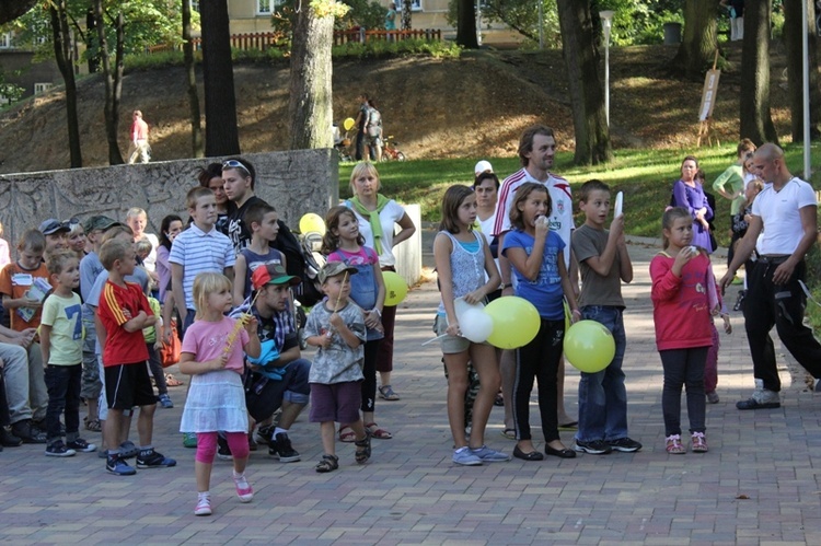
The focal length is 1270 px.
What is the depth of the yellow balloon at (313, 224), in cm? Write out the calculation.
Opposite edges: (298, 224), (325, 224)
True size ≈ 29.0 cm
Size in pixels = 325 - 298 = 27 px
Distance = focal length * true size / size in pixels = 1270 * 29.0 / 27 = 1364.1 cm
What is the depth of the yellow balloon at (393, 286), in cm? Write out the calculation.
Opposite edges: (394, 271), (394, 306)
True size ≈ 27.1 cm
Size in pixels = 306 - 271 = 35 px
Distance = focal length * true size / size in pixels = 1270 * 27.1 / 35 = 983.3 cm
